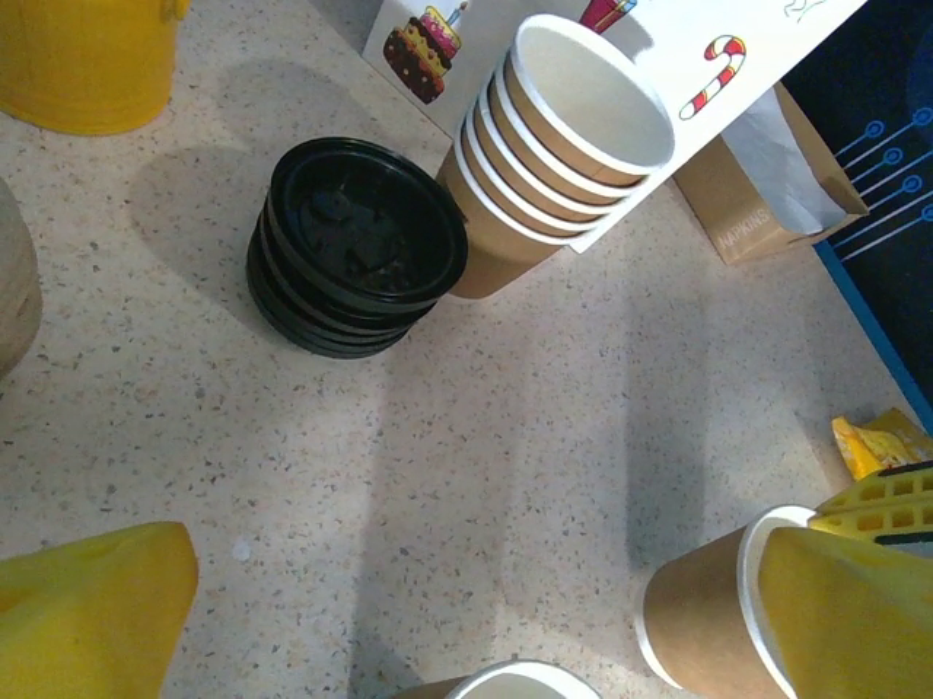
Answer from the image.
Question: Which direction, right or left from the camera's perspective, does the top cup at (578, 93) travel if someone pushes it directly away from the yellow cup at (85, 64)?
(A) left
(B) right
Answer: B

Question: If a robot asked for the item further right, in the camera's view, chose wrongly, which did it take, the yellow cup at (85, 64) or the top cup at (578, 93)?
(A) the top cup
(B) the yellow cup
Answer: B

